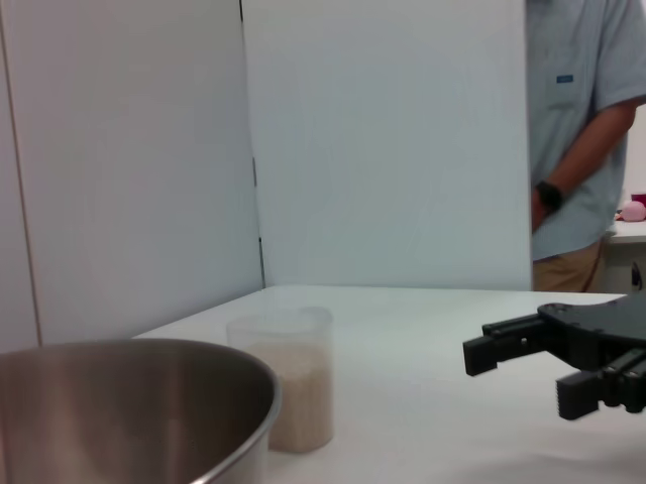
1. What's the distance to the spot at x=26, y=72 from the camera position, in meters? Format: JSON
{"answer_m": 0.601}
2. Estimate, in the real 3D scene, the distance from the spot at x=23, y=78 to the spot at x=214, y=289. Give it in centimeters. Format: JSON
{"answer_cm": 36.6}
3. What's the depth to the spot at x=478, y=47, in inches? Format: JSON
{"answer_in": 30.8}
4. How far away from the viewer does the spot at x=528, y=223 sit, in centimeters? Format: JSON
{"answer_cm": 79.5}
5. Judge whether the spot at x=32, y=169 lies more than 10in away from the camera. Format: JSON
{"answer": true}
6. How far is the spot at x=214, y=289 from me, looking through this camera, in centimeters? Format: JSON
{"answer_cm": 85.2}
